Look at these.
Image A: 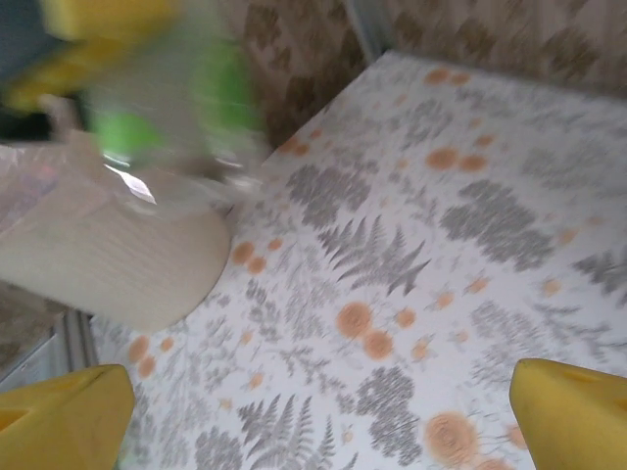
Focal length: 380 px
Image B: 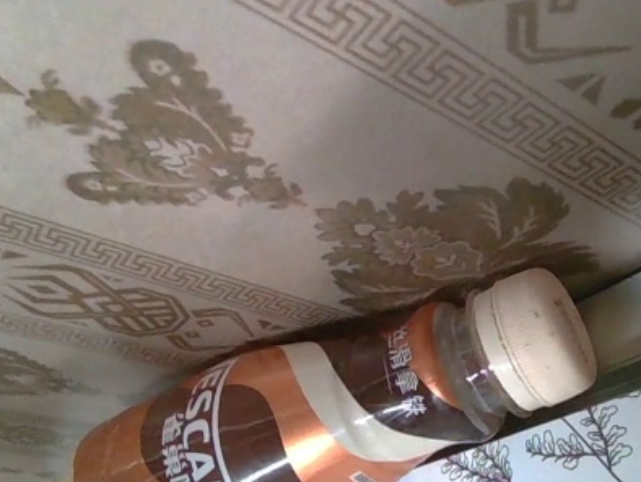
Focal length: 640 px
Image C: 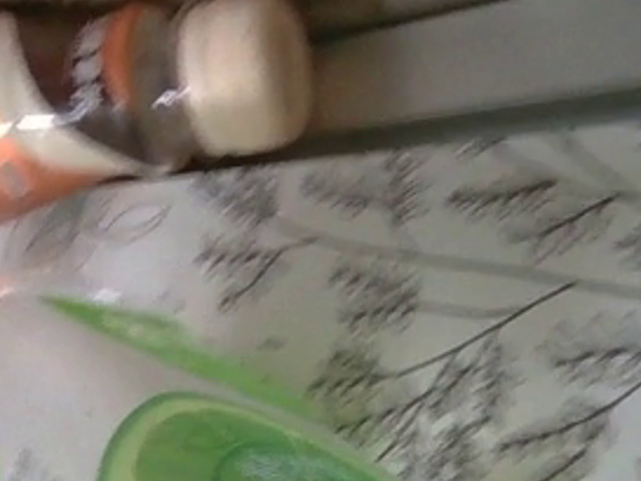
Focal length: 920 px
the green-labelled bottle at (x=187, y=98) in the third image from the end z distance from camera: 129 millimetres
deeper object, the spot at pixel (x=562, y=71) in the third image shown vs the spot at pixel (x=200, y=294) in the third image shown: The spot at pixel (x=200, y=294) in the third image shown
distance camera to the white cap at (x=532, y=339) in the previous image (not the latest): 138 millimetres
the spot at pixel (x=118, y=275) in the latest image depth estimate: 202 millimetres
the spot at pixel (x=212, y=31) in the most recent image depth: 181 millimetres
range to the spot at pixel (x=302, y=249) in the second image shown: 153 millimetres
